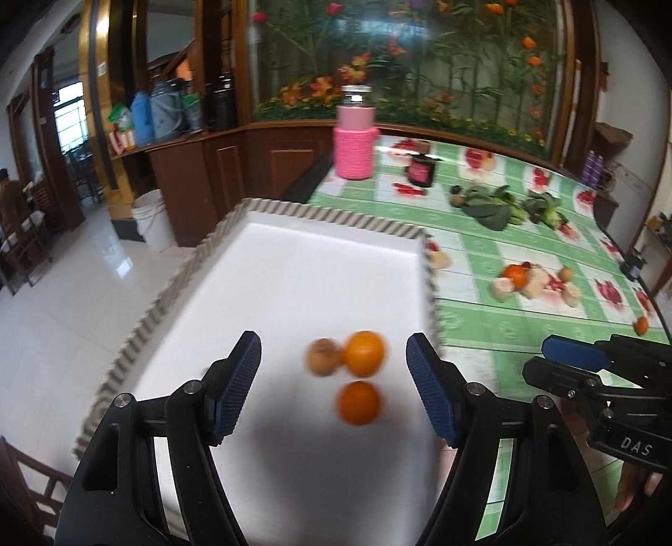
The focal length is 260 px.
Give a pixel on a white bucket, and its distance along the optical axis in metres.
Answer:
(151, 219), 1.395 metres

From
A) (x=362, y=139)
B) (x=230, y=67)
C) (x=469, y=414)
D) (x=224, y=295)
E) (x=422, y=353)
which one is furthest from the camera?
(x=230, y=67)

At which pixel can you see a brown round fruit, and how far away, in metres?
(322, 356), 0.174 metres

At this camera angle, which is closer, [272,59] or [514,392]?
[514,392]

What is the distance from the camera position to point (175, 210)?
54.48 inches

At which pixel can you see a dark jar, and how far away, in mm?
[420,170], 456 mm

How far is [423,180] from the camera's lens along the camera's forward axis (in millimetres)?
466

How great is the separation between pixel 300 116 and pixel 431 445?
140.3cm

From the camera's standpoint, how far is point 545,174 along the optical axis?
1.596 feet

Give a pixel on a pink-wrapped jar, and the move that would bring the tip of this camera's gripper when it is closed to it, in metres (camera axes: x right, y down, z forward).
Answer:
(354, 143), offset (0.039, -0.276, 0.303)

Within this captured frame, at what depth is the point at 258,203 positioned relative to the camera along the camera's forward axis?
0.31 metres

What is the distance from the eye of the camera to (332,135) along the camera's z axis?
116.2cm

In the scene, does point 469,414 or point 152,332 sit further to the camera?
point 152,332

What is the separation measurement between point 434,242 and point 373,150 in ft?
0.80

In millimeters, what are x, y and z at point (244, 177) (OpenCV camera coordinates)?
(-517, -565, 1373)

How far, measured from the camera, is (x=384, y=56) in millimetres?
910

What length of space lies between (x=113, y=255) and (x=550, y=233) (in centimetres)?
247.3

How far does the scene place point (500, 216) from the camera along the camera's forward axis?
370 mm

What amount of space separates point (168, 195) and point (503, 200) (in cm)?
166.4

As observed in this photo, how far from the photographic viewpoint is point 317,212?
30.3 cm

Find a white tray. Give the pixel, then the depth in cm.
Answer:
(303,261), 28.1 cm

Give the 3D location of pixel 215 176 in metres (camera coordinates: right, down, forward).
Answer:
(-0.651, -0.543, 1.254)
